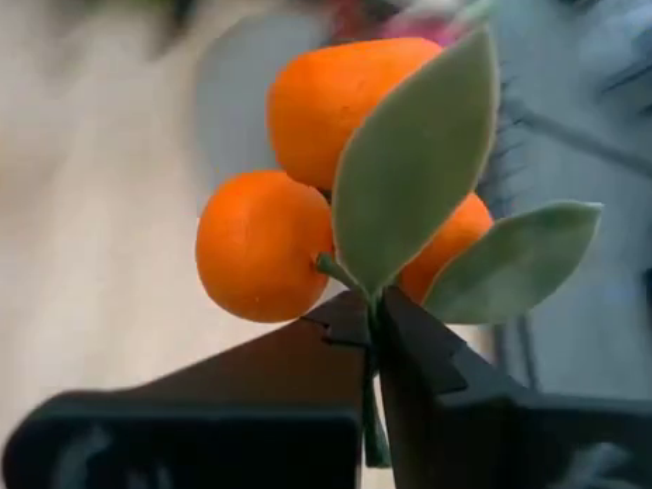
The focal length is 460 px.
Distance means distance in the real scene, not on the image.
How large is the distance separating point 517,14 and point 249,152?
288.1cm

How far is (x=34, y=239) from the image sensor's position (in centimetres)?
33.6

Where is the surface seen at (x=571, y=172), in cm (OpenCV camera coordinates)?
(132.9, -39.3, 250.5)

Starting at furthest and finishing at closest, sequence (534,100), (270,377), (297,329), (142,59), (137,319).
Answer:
(534,100)
(142,59)
(137,319)
(297,329)
(270,377)

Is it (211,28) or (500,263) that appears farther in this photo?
(211,28)

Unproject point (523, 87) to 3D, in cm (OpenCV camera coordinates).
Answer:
(107.3, -85.4, 250.6)

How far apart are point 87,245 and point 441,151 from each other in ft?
1.111

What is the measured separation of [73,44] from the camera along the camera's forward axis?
0.403 m

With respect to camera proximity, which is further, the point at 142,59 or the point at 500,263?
the point at 142,59

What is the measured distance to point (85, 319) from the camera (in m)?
0.337

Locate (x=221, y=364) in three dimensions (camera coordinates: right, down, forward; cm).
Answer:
(-1.5, 1.7, 6.3)

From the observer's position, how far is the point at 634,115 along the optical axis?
3.191 m

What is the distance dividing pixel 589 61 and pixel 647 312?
1.704m

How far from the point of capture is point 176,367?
0.363 m

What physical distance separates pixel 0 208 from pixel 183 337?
169 mm

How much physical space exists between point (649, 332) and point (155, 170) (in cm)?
281.8

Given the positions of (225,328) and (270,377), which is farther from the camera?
(225,328)

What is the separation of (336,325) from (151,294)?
319mm

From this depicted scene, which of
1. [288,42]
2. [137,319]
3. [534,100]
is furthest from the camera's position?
[534,100]

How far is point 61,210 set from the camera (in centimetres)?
35.3

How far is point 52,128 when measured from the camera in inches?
14.54

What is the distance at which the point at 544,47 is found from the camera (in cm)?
278.8

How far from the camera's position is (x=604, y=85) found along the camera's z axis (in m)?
3.091
